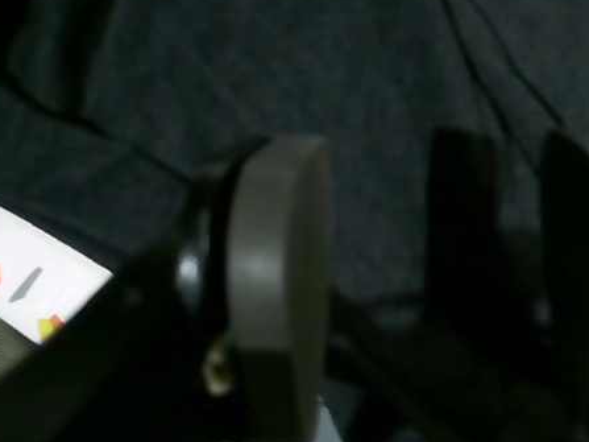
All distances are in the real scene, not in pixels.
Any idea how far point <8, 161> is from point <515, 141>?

About 0.161 m, straight-line.

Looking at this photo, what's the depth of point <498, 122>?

The camera is 0.190 m from point <498, 122>.

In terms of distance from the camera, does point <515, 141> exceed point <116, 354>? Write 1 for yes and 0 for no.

1

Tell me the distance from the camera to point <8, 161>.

Estimated at 0.251 m.

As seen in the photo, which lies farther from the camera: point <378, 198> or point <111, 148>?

Point <111, 148> is further away.

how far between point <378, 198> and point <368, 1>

approx 0.059 m

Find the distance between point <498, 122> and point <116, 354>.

About 0.142 m apart.

